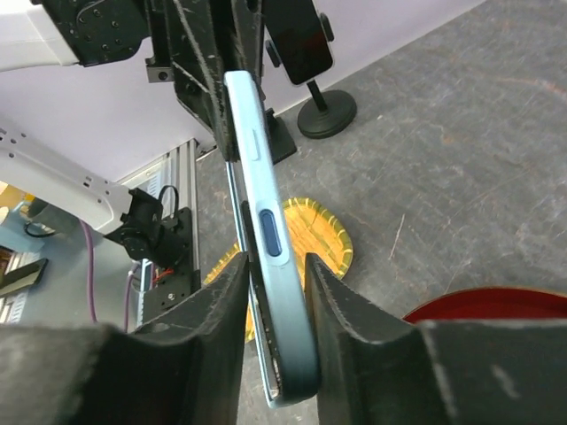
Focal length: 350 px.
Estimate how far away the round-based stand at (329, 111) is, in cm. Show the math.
True span ≈ 11.0 cm
Edges: (305, 136), (348, 93)
Apparent span = sqrt((348 - 305)^2 + (136 - 93)^2) = 61 px
Distance from the camera = focal length * true span / apparent span = 350 * 11.0 / 61 = 63.1 cm
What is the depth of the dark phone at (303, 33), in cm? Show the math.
True span ≈ 6.9 cm
Edges: (275, 45), (321, 26)
Apparent span = sqrt((321 - 275)^2 + (45 - 26)^2) = 50 px
Distance from the camera = focal length * true span / apparent span = 350 * 6.9 / 50 = 48.3 cm
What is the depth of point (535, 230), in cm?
38.6
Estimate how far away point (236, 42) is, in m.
0.188
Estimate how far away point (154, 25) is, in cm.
21.2
